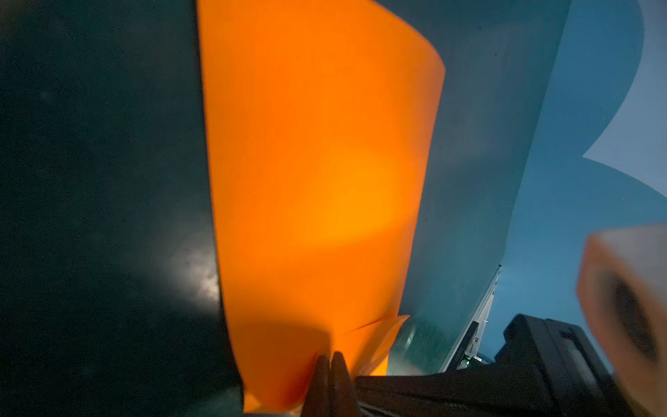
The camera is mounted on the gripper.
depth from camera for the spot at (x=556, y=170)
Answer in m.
0.435 meters.
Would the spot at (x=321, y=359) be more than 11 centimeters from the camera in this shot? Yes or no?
No.
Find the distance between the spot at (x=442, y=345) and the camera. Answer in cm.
26.6 centimeters.
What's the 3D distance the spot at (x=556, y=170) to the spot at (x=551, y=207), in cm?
6.8 centimeters.
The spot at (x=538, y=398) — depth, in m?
0.088 meters.
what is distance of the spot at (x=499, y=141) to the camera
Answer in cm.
22.8 centimeters.
